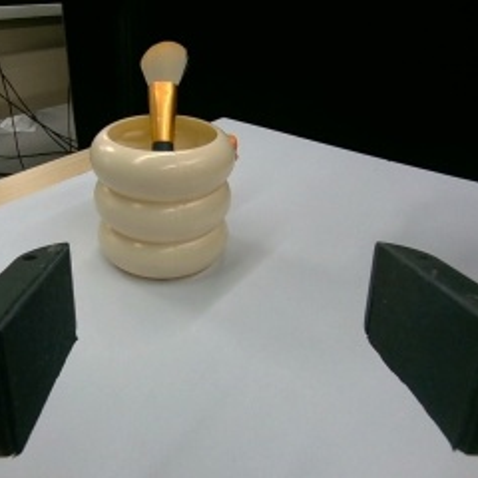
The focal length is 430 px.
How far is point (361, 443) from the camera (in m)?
0.221
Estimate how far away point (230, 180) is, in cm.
48.1
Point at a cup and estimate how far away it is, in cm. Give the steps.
Location: (160, 200)
Edges: (94, 197), (230, 197)
Apparent size = 230 - 94 = 136 px
Physical size ≈ 9.8 cm
Distance = focal length × physical size / apparent size = 430 × 9.8 / 136 = 31.0 cm
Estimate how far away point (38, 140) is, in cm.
238.1
